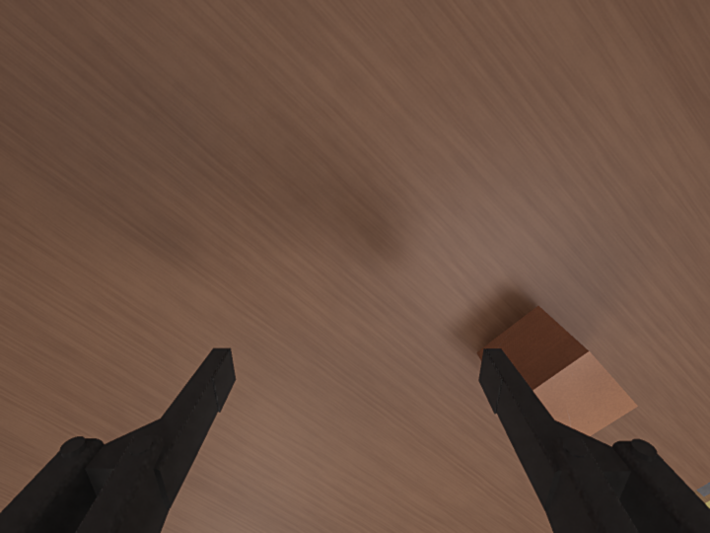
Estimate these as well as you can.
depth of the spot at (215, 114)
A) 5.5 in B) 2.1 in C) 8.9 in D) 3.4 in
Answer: A
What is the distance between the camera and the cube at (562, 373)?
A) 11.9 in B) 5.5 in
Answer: B
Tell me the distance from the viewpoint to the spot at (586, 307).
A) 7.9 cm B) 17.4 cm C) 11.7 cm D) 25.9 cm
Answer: B
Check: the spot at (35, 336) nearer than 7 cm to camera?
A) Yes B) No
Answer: B
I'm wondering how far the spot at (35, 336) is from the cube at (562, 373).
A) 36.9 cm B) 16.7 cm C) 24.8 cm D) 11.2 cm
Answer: C
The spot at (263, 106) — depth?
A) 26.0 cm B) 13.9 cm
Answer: B
